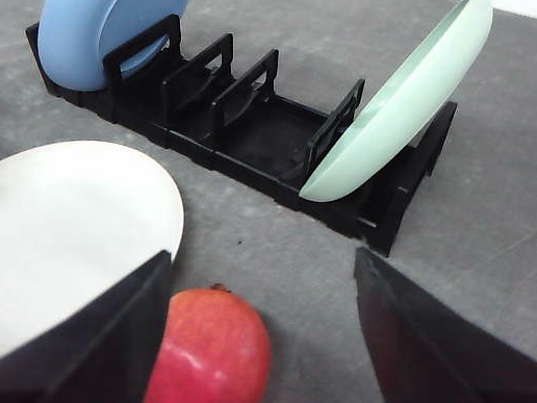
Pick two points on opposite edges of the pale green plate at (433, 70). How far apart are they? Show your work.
Real span: about 16.5 cm
Opposite edges: (321, 201), (490, 5)
Span in pixels = sqrt((490 - 321)^2 + (201 - 5)^2) = 259 px
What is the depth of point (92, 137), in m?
0.473
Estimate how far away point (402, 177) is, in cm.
33.2
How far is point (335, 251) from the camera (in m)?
0.378
